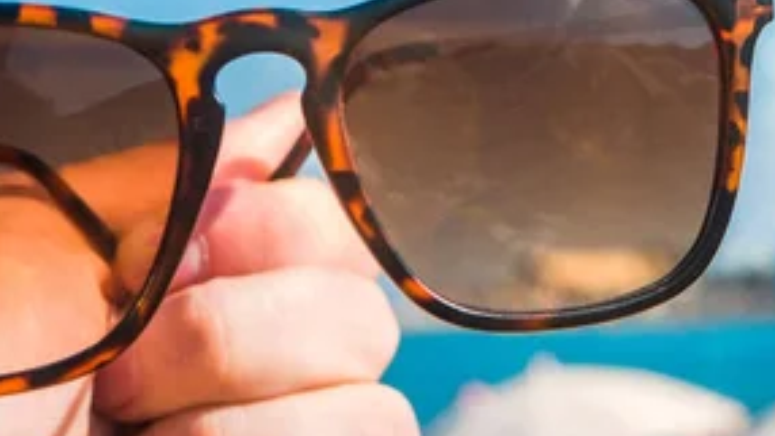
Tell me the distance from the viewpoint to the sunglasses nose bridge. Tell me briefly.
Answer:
325 mm, roughly.
